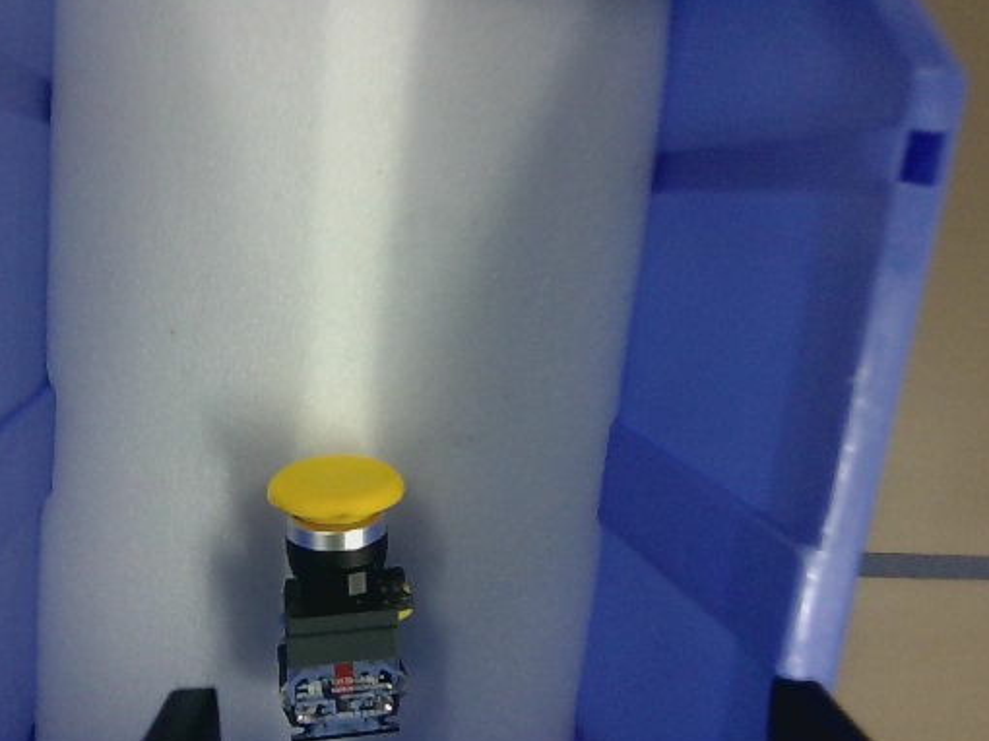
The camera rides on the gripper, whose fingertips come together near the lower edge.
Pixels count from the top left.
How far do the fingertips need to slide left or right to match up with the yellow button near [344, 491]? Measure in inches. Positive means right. -1.4
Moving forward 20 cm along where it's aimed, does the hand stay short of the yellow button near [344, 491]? no
